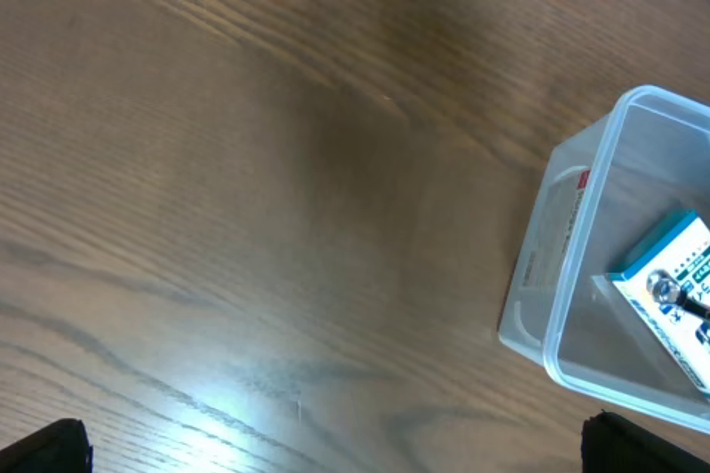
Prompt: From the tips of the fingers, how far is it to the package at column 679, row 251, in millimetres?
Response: 354 millimetres.

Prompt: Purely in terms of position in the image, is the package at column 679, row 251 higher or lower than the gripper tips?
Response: Higher.

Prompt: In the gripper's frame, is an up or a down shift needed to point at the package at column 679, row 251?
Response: Down.

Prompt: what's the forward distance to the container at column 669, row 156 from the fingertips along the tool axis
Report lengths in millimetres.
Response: 281 millimetres.

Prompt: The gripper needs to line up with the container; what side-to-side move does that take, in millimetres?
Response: Right 233 millimetres.

